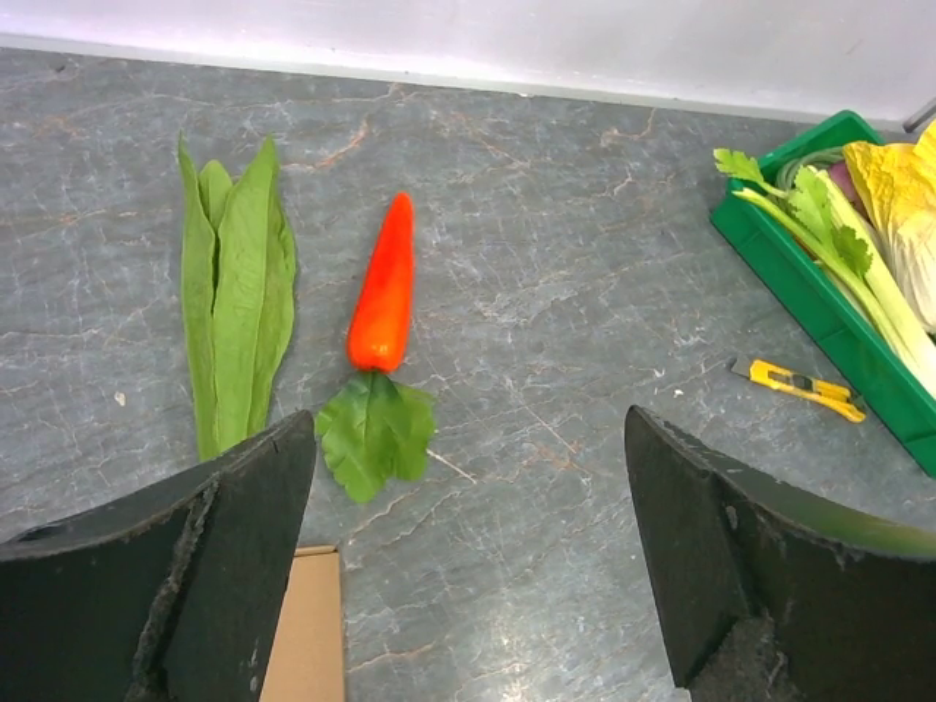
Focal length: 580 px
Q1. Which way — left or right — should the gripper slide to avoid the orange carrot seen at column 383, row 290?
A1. right

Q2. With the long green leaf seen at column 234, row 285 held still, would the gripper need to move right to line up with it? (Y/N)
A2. N

